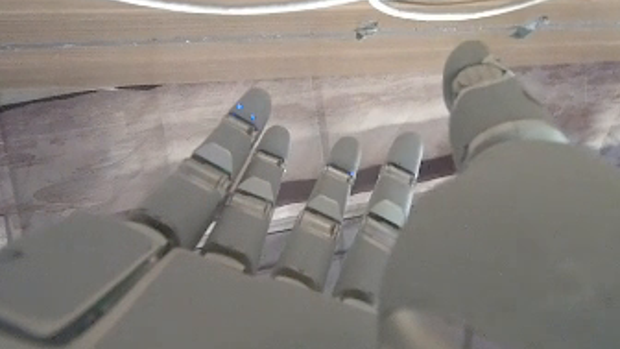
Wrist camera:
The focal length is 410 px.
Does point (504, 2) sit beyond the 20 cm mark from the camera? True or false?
True
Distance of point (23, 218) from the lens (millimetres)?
613 mm
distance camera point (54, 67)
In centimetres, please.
43.7 cm
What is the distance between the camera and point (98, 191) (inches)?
24.0 in
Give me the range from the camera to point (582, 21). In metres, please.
0.400 m
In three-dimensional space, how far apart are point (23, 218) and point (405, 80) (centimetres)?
61.6 cm
